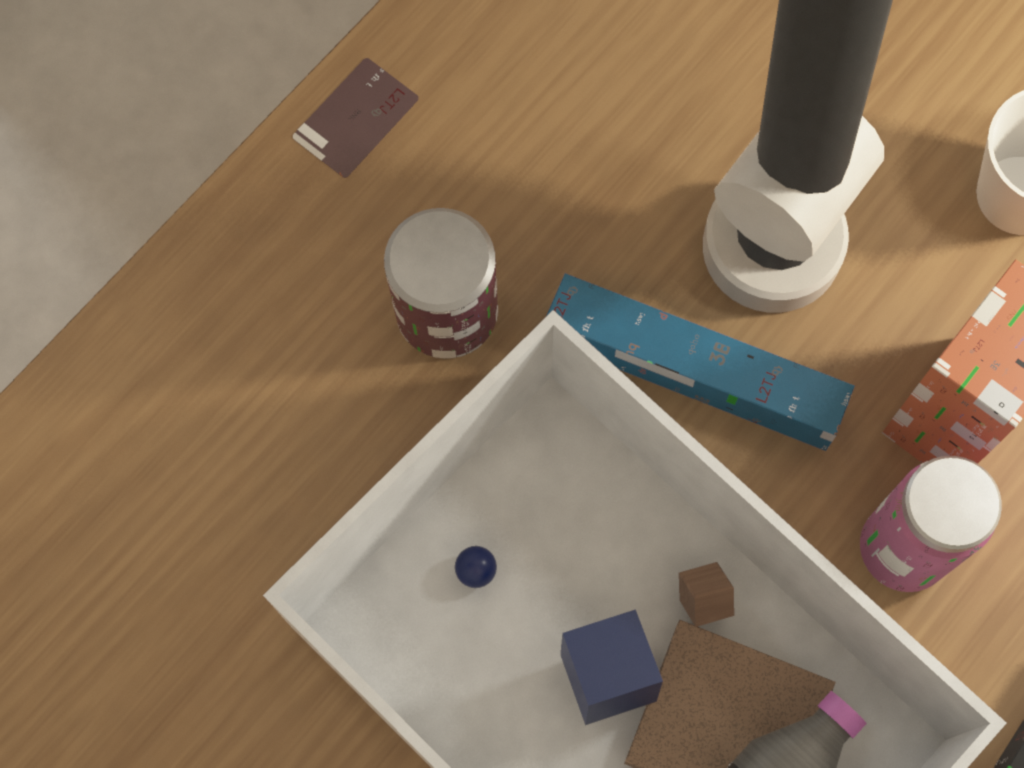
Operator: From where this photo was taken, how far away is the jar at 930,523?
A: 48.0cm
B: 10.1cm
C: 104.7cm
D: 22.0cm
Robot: C
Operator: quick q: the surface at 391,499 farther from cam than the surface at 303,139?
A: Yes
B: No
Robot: B
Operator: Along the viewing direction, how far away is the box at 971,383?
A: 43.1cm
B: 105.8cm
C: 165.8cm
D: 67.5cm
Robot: B
